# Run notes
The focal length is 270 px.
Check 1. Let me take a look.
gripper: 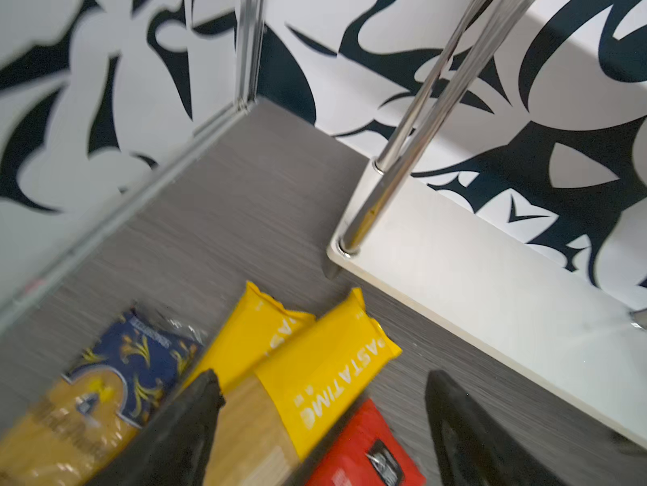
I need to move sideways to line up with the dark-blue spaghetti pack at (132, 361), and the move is 15.9 centimeters to the left.
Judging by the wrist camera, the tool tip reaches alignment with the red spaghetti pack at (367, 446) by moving down.
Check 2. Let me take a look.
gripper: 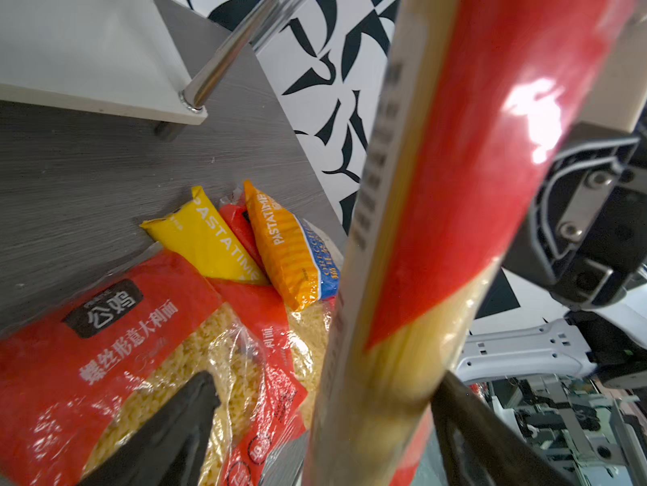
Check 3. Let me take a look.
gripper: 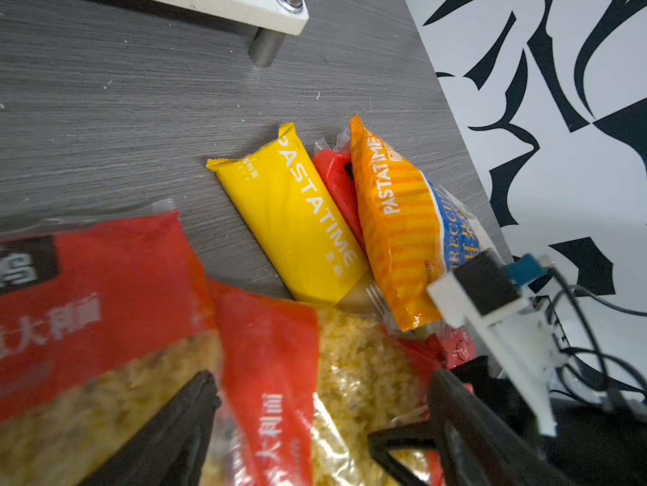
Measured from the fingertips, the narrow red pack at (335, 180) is 19.4 centimeters away.
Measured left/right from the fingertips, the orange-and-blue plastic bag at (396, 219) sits 6.6 centimeters to the right.
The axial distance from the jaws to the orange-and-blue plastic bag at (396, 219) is 14.4 centimeters.
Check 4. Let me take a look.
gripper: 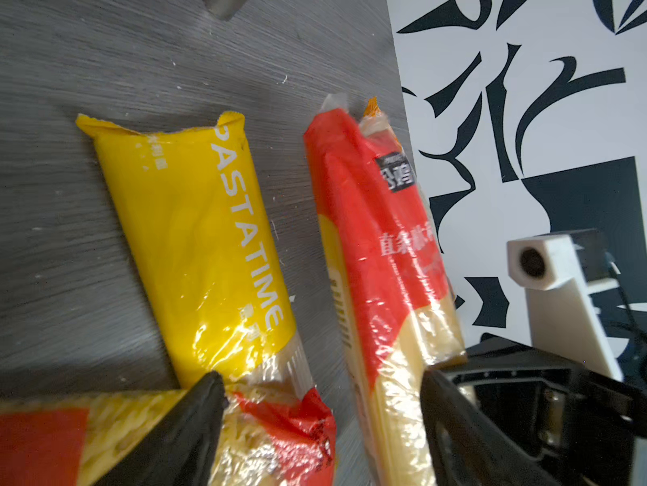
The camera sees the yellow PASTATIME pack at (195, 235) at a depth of 15.3 centimeters.
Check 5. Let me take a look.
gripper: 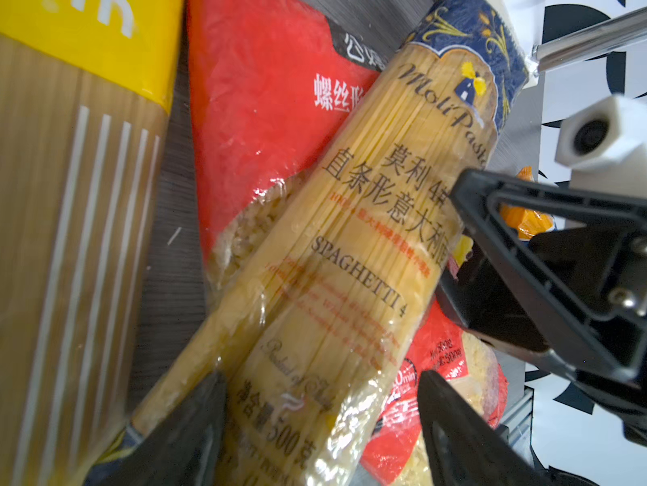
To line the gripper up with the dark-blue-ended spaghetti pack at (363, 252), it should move 1.7 centimeters to the right and 3.6 centimeters up.
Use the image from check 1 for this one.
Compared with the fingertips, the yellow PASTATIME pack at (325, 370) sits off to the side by 0.8 centimeters to the right.
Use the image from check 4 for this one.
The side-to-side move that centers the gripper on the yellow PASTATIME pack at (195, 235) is 6.9 centimeters to the left.
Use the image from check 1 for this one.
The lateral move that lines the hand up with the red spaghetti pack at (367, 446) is 4.6 centimeters to the right.
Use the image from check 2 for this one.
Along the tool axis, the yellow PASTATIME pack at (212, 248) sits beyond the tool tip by 22.3 centimeters.
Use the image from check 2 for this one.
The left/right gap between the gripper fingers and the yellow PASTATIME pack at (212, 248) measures 12.7 centimeters to the left.
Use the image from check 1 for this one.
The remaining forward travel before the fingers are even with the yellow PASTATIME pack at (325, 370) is 12.3 centimeters.
